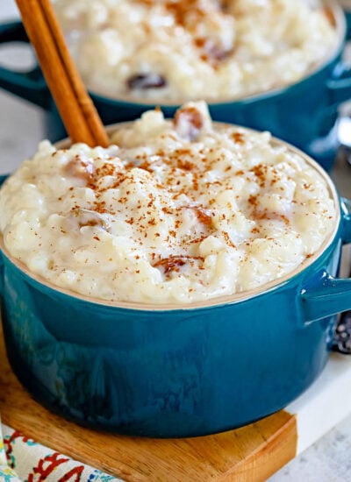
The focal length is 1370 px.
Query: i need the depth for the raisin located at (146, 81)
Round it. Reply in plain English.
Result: Somewhere near 51 centimetres.
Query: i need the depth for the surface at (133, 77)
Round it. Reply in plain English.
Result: Somewhere near 51 centimetres.
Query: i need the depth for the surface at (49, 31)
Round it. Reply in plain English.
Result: Somewhere near 45 centimetres.
